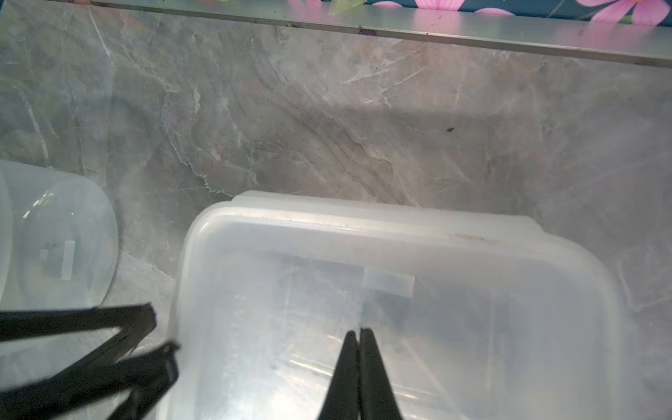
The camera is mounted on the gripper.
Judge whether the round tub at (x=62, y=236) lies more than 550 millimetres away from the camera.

No

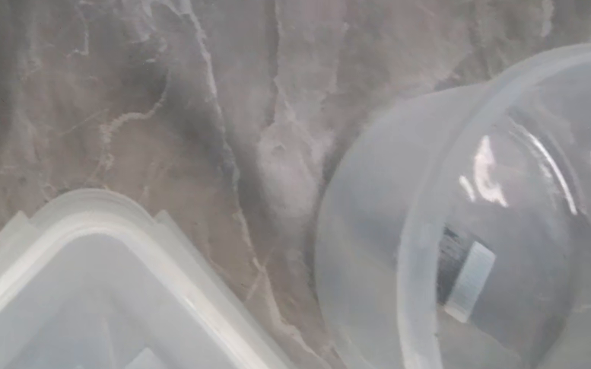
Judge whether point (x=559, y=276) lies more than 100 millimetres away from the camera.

Yes

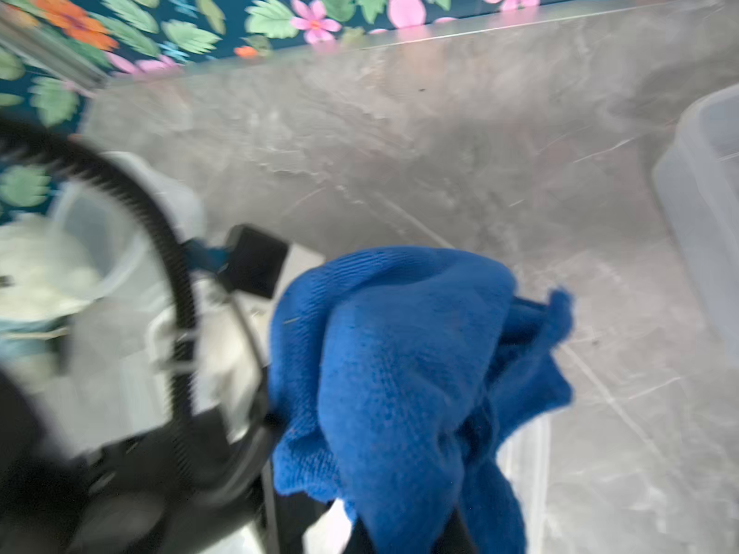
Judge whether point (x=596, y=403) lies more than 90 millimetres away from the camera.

Yes

